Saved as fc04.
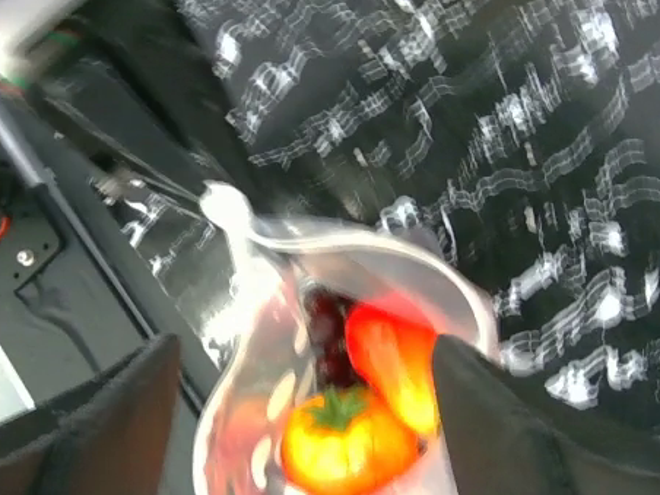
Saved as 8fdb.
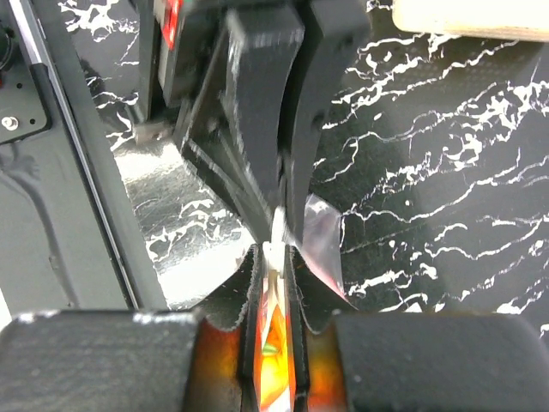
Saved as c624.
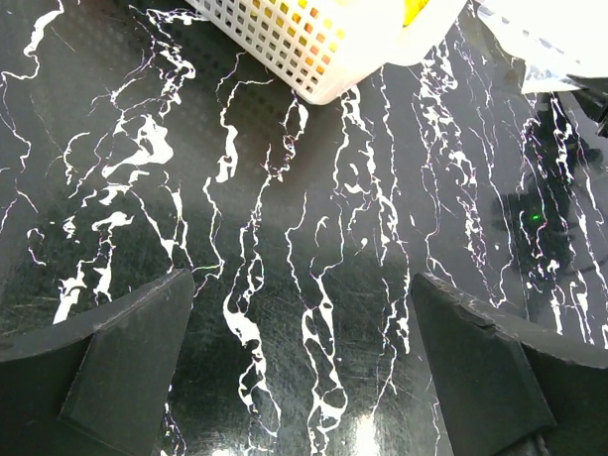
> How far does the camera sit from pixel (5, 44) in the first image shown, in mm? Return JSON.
{"answer_mm": 194}
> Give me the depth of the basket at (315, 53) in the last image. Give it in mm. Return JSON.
{"answer_mm": 287}
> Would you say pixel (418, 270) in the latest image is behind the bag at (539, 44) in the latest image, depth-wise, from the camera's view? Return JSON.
{"answer": false}
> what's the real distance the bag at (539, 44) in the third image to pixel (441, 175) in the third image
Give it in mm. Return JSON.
{"answer_mm": 403}
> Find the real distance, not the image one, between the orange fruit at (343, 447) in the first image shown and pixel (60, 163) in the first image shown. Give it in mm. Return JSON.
{"answer_mm": 387}
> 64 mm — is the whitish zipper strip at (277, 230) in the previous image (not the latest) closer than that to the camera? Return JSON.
{"answer": false}
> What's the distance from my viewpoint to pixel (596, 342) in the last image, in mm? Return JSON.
{"answer_mm": 383}
